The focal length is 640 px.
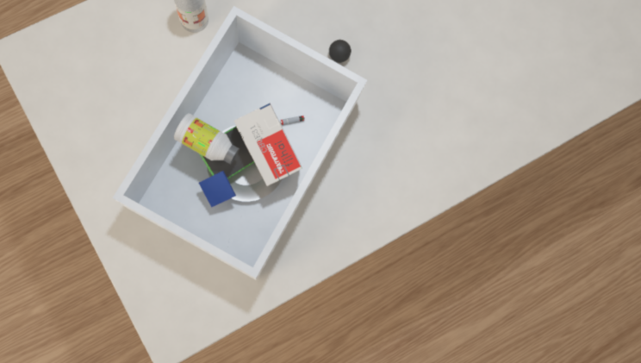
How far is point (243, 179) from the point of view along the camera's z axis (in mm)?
1157

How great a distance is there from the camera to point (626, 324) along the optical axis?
1825 mm

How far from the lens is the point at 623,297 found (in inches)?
72.39

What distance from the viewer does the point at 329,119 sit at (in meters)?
1.196

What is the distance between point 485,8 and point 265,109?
514mm

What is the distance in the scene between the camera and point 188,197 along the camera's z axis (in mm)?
1146

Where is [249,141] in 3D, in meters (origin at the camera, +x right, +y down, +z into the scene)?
(-0.119, -0.066, 1.071)

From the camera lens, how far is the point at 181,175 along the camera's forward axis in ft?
3.780

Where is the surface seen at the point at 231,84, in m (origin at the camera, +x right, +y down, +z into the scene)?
(-0.165, -0.179, 1.191)

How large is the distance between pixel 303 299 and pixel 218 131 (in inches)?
31.83

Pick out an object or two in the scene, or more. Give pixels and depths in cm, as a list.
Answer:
- bottle (205, 140): 105.4 cm
- tile (217, 189): 110.8 cm
- box (268, 144): 107.4 cm

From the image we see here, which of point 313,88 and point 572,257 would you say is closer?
point 313,88

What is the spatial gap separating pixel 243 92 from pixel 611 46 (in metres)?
0.736

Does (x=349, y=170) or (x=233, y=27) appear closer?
(x=233, y=27)

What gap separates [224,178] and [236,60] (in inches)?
9.51

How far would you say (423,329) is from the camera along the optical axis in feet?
5.810

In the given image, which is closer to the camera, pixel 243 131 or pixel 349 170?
pixel 243 131

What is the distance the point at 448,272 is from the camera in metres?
1.806
